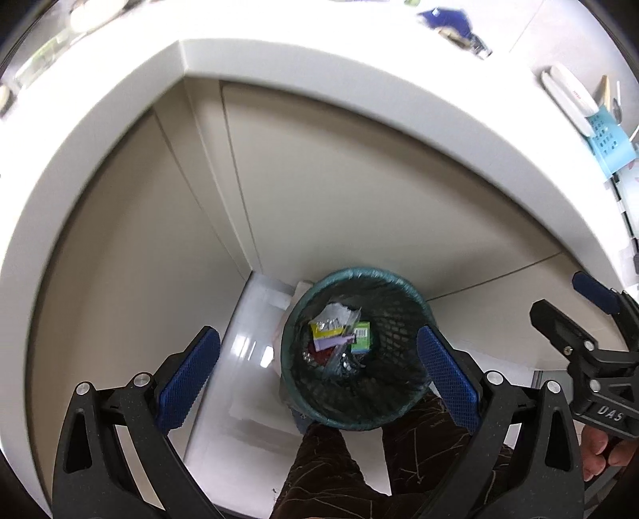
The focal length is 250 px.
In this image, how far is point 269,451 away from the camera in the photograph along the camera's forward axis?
27.91 inches

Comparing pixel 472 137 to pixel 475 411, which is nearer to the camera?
pixel 475 411

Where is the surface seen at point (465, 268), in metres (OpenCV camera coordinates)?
(0.211, 0.009, 0.304)

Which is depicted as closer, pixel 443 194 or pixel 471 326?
pixel 443 194

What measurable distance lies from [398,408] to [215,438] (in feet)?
2.450

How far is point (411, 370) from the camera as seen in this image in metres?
0.419

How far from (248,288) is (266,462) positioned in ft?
2.276

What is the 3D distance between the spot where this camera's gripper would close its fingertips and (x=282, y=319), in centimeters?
71.5

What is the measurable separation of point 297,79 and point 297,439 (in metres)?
0.986

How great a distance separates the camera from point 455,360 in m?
0.076

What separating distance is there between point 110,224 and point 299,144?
187mm

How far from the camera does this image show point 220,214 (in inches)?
15.68

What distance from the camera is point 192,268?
0.360 m

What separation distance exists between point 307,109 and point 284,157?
7.3cm

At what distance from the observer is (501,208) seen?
7.00 inches

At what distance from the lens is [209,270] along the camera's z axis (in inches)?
17.42

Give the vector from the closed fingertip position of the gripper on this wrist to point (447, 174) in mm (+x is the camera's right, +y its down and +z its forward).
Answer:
(110, -109, 46)

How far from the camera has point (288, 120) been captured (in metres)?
0.186

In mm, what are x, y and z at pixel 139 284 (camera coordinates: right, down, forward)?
(-201, 25, 226)

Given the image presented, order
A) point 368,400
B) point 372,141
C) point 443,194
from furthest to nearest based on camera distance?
point 368,400
point 443,194
point 372,141

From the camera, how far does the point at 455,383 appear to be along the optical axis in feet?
0.231

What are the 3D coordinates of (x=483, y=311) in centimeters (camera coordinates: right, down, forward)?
(33.8, 9.9, 41.0)

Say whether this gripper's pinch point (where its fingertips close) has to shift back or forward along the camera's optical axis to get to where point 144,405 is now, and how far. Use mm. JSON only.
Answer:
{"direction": "back", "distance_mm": 81}

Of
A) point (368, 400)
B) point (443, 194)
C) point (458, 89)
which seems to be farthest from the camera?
point (368, 400)

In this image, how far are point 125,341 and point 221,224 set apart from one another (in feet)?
0.882

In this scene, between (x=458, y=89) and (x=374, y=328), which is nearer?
(x=458, y=89)

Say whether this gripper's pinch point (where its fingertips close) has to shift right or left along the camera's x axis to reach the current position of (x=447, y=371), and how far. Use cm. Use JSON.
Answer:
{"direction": "right", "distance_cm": 5.0}
